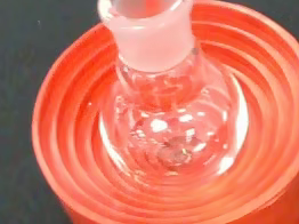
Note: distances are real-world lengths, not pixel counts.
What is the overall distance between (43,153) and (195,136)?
0.050 metres

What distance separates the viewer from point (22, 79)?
1.029 ft

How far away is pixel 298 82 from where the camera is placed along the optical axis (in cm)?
23.2

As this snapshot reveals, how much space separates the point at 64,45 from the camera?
1.057 feet

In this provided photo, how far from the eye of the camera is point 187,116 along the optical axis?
22.2 centimetres

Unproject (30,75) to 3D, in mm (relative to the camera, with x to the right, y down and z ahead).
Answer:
(-54, -17, 315)

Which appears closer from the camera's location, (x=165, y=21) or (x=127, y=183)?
(x=165, y=21)

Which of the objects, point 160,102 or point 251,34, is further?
point 251,34

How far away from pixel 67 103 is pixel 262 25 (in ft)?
0.240

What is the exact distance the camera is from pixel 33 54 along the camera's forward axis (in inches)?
12.68

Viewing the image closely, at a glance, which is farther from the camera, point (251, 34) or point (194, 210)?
point (251, 34)

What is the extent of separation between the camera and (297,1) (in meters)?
0.315

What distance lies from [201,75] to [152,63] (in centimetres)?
2.2

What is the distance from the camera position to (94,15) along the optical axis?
330 millimetres

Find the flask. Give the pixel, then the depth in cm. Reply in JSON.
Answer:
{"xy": [161, 97], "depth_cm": 21.7}

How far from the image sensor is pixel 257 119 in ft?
0.780

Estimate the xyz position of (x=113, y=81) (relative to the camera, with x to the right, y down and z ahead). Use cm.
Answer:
(-1.3, -1.1, 25.4)

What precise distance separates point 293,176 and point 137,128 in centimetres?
5.1
